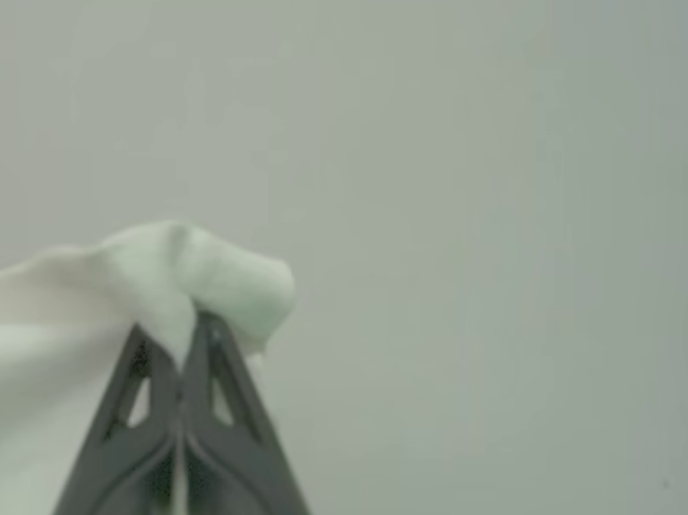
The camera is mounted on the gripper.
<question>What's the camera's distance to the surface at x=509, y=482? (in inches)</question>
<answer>16 in</answer>
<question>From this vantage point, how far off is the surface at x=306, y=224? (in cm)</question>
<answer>36 cm</answer>
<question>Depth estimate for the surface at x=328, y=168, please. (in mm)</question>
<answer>363 mm</answer>
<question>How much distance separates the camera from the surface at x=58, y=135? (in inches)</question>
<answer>13 in</answer>
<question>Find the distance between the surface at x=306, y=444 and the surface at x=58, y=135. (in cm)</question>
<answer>21 cm</answer>
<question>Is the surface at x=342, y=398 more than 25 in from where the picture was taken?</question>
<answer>no</answer>
